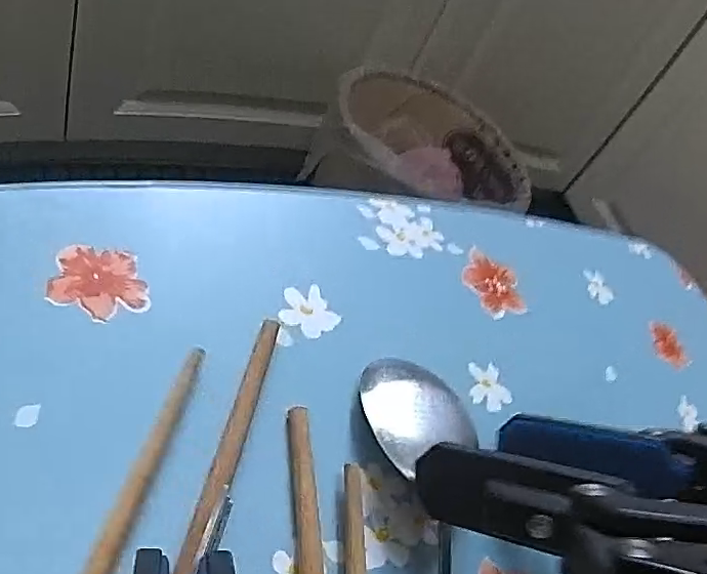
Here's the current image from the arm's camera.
From the camera, how far is point (289, 218)? No need to be exact.
22 cm
Taking depth into account, what's the distance between point (238, 219) and point (696, 497)? No need to be exact.
17 cm
Relative to point (158, 413), how far back does point (238, 219) sit? No need to be exact.
5 cm
